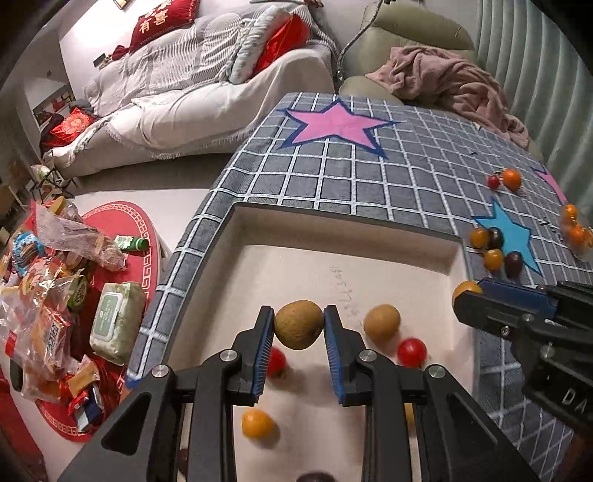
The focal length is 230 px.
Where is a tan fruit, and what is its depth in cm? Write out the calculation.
Location: (297, 322)
Endpoints: (280, 342), (317, 305)
Apparent size = √((317 - 280)² + (342 - 305)²) = 52 px
True size ≈ 2.6 cm
Depth = focal length · true size / apparent size = 230 · 2.6 / 52 = 11.5 cm
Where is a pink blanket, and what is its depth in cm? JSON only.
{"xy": [462, 94], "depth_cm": 55.3}
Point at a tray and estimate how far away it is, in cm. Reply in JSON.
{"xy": [274, 256], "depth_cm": 19.9}
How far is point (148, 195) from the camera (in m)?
1.140
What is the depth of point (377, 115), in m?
0.372
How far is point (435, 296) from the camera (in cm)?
16.9
